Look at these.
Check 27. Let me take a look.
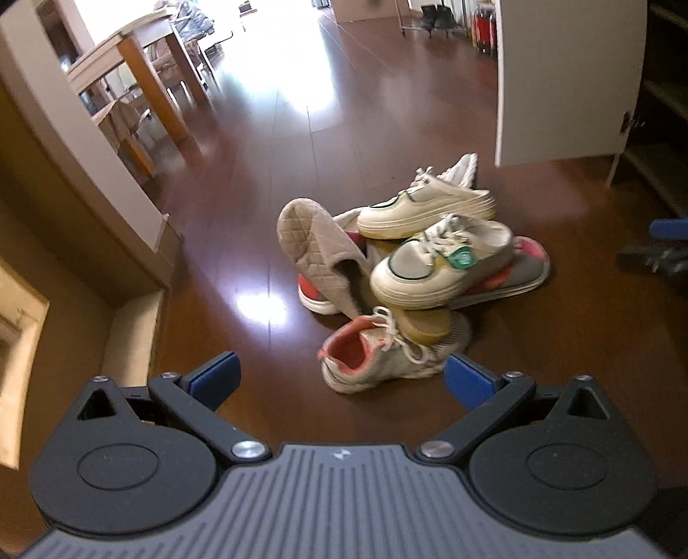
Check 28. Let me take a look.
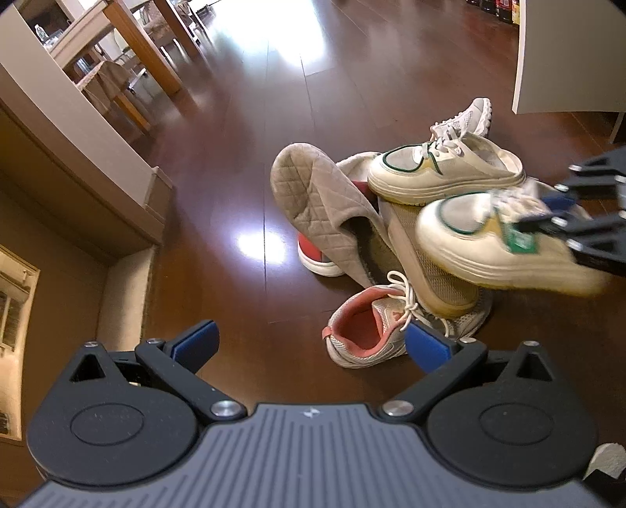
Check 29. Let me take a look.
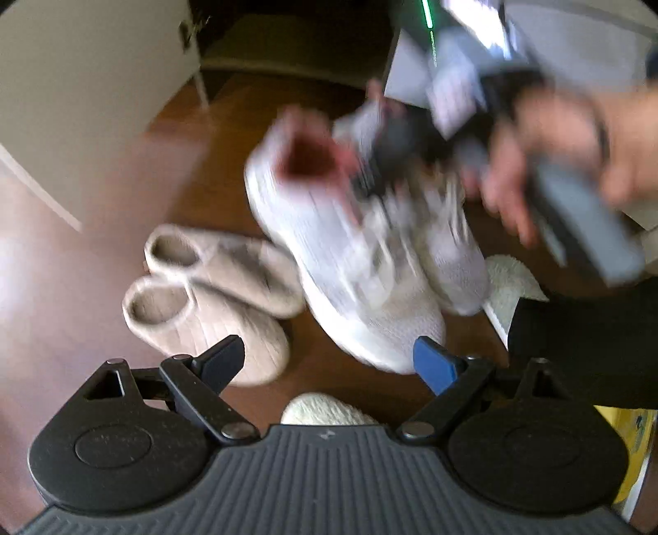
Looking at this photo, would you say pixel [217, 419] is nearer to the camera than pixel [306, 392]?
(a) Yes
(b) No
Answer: a
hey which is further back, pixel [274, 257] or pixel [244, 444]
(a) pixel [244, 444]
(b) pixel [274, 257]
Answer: b
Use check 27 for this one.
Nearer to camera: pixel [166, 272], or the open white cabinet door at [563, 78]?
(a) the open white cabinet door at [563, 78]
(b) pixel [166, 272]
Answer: a
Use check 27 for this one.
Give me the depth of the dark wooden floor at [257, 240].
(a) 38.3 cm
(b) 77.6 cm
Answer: b
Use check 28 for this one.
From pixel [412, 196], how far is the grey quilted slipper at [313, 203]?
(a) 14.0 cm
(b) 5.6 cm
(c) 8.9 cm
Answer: a
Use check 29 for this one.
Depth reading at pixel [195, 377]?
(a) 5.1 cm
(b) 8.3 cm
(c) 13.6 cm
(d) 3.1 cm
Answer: b
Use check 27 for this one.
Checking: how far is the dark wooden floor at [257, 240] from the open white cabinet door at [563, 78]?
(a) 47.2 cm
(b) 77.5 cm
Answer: b
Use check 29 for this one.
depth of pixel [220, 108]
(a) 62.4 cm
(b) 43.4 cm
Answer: a
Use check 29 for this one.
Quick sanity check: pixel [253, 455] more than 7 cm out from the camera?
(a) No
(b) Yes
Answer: a
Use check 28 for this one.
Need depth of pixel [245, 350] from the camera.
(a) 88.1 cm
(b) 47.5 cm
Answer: b
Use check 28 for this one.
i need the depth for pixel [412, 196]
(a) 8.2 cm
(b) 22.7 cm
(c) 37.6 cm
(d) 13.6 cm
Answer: c
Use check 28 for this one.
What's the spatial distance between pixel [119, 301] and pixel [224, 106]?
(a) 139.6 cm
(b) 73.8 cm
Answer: b
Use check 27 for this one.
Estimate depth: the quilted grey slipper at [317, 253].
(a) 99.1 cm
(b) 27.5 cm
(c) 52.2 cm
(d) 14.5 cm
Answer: c
